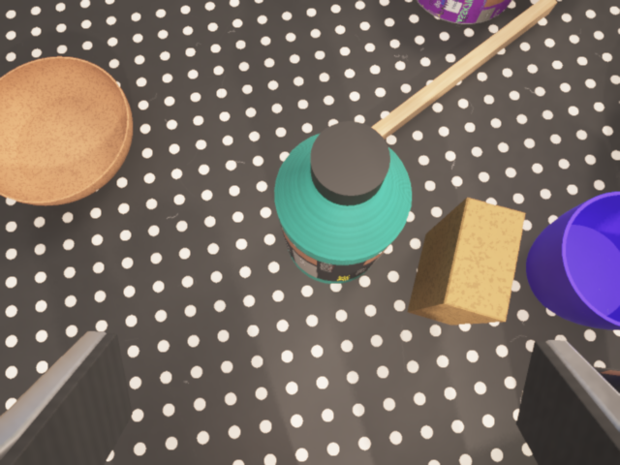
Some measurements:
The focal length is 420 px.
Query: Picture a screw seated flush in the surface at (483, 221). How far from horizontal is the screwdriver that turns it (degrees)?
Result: 90
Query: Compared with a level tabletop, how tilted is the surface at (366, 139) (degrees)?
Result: 0
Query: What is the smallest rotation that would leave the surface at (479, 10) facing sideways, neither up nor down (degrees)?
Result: 0
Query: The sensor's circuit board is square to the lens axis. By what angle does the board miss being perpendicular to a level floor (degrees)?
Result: 76
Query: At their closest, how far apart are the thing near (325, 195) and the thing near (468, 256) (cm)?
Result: 3
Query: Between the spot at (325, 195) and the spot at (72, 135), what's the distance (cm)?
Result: 23
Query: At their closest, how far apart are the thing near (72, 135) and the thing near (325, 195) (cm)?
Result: 11
